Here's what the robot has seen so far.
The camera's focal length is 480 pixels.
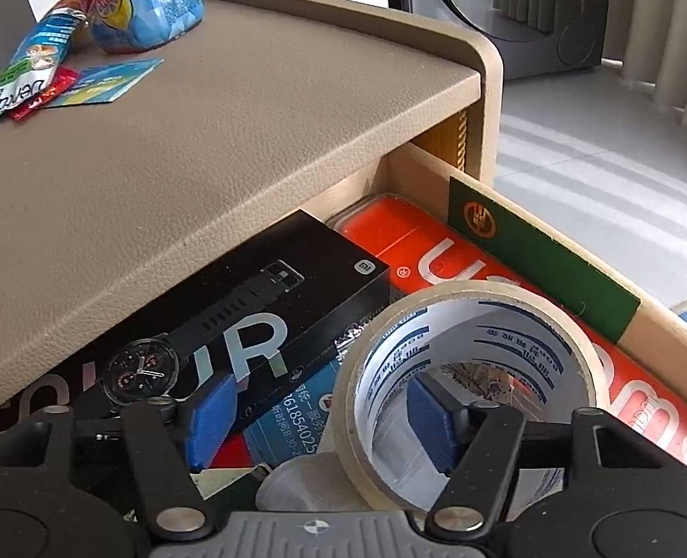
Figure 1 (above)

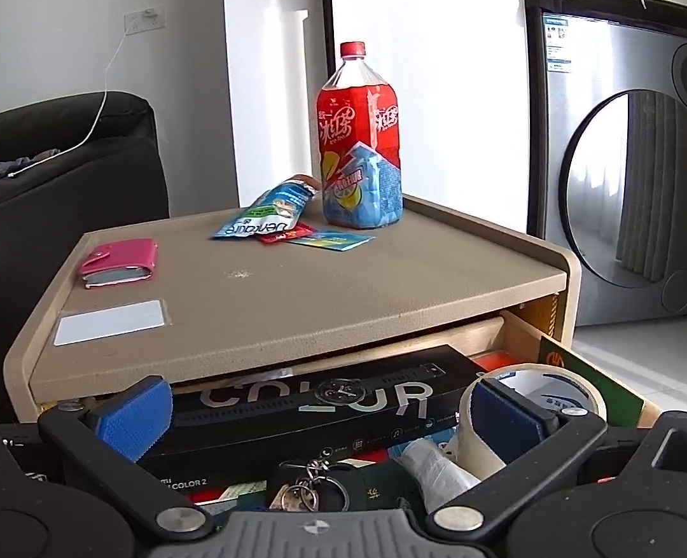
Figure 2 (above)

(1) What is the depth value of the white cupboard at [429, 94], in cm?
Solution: In this image, the depth of the white cupboard at [429, 94] is roughly 100.2 centimetres.
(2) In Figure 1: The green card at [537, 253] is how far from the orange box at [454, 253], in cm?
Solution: The actual distance between the orange box at [454, 253] and the green card at [537, 253] is close to 4.7 centimetres.
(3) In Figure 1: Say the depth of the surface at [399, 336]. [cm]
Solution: The depth at the surface at [399, 336] is 15.8 centimetres.
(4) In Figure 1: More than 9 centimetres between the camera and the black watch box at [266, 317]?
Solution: Yes.
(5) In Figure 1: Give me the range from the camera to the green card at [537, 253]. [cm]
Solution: The green card at [537, 253] is at a depth of 21.8 centimetres.
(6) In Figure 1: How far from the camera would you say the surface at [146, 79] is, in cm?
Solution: The surface at [146, 79] is at a depth of 25.9 centimetres.
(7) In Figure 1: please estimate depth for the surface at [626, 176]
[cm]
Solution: The distance from the camera to the surface at [626, 176] is 80.8 centimetres.
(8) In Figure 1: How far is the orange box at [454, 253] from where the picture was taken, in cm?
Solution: The distance from the camera to the orange box at [454, 253] comes out to 24.9 centimetres.
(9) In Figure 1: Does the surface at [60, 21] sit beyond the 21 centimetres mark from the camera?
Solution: Yes.
